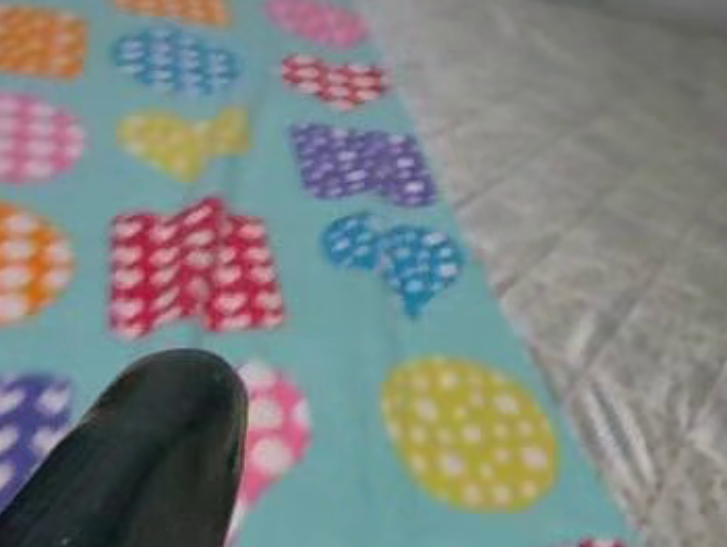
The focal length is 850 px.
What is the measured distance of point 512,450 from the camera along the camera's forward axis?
0.544m

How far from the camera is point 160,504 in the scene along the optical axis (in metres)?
0.075

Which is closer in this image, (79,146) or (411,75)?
(79,146)

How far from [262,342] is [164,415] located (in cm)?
49.4

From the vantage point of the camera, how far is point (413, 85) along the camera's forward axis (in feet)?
3.248

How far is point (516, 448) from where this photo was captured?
54.7 centimetres

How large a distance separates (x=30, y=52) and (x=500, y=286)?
18.66 inches

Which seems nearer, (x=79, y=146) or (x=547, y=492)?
(x=547, y=492)

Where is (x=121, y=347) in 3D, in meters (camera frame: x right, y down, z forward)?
(-0.151, 0.047, 0.544)

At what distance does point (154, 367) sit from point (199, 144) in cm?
68.7

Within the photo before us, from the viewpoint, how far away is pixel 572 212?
0.840 m

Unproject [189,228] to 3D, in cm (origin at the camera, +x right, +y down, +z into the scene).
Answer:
(-13.0, -3.2, 65.9)

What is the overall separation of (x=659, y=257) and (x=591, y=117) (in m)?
0.306

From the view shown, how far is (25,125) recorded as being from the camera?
28.37 inches

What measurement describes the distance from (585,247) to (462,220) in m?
0.123

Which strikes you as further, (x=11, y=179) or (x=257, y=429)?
(x=11, y=179)

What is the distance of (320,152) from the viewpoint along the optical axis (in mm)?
804

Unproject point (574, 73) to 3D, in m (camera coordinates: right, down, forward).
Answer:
(0.292, -0.275, 1.166)

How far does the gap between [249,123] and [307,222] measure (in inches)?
6.32

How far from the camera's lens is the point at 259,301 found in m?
0.609

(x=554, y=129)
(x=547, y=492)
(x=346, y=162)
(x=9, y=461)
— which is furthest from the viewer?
(x=554, y=129)

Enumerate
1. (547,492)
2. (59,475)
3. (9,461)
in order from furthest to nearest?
1. (547,492)
2. (9,461)
3. (59,475)

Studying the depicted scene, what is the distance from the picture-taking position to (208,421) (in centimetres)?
8.9
